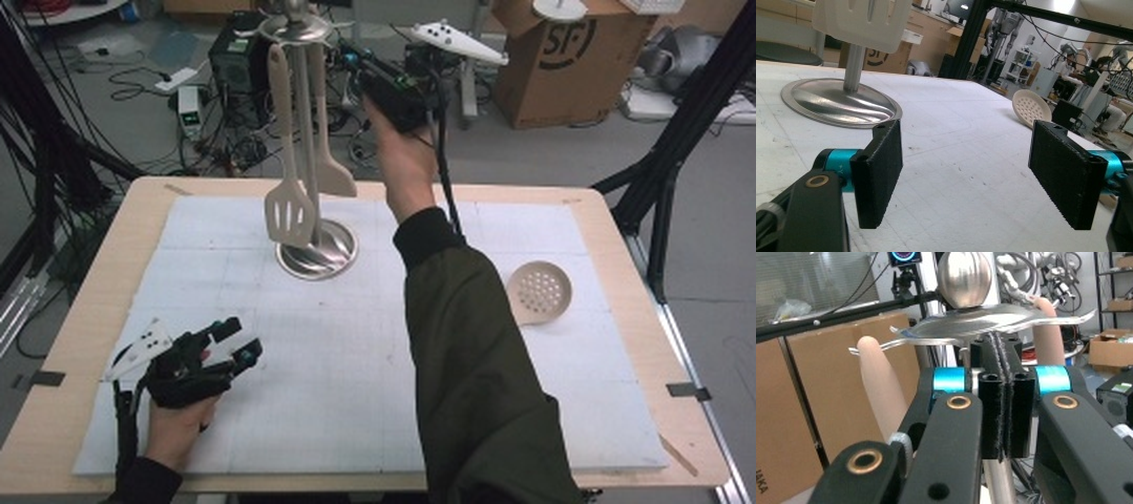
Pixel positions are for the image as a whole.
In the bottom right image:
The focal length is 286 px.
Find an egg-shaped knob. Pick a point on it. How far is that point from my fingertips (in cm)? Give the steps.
Where the fingertips would meet: at (987, 362), depth ≈ 11.2 cm
Egg-shaped knob: at (964, 273), depth ≈ 15.7 cm
Forward = object depth − fingertip depth = 15.7 − 11.2 = 4.5 cm
Right of the fingertips ≈ -0.9 cm
Down from the fingertips ≈ -4.6 cm
Distance = √(forward² + right² + down²) = √(4.5² + (-0.9)² + (-4.6)²) = 6.5 cm
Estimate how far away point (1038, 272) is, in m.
2.80
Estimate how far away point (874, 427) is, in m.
1.90
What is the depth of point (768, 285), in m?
1.99
